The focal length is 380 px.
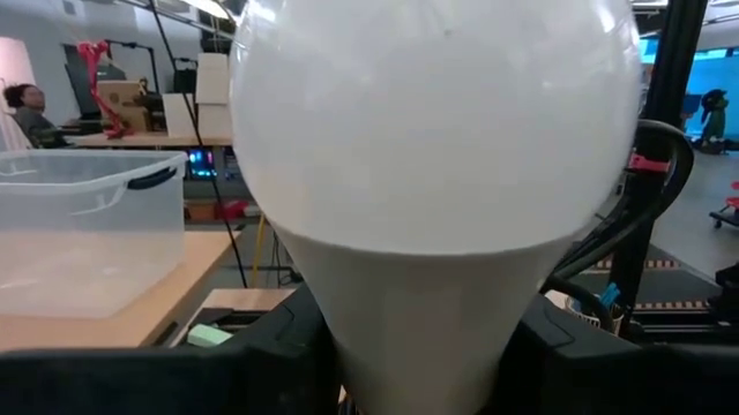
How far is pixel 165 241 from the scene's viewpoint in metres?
0.797

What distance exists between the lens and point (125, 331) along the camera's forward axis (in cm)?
63.4

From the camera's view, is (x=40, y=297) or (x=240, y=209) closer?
(x=40, y=297)

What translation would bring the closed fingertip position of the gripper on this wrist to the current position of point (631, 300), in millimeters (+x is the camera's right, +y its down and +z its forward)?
(412, 126, 495)

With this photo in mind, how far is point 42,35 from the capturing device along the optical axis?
4107 millimetres

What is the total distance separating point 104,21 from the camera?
4.319 m

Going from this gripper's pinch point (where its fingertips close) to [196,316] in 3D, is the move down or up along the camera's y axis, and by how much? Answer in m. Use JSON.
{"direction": "down", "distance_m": 0.171}

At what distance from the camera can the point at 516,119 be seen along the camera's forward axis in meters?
0.048

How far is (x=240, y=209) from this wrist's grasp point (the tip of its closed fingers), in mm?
2445

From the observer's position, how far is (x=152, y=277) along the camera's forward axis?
2.523ft

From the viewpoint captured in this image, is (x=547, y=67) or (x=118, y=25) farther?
(x=118, y=25)

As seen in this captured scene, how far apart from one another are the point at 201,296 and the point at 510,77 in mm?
893

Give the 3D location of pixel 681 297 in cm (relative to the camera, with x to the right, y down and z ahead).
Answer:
(182.8, 51.3, 218.8)

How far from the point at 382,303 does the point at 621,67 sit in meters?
0.047

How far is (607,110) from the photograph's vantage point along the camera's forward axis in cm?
5.0

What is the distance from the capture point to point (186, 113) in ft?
7.163

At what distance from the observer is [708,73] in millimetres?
4342

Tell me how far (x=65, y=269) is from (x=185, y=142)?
1739 millimetres

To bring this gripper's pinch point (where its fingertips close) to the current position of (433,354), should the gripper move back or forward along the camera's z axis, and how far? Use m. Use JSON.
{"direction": "back", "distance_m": 0.046}

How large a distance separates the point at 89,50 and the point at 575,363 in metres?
2.715

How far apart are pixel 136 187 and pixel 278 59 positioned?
0.743 meters

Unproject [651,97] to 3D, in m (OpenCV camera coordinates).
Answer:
(0.402, -0.164, 0.534)

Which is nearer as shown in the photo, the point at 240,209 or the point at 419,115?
the point at 419,115

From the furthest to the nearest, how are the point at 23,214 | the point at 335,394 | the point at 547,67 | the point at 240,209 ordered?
the point at 240,209 → the point at 23,214 → the point at 335,394 → the point at 547,67

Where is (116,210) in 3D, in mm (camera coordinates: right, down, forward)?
(-445, -2, 643)

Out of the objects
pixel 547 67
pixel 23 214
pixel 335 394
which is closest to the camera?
pixel 547 67

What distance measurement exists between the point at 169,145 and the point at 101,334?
180.5cm
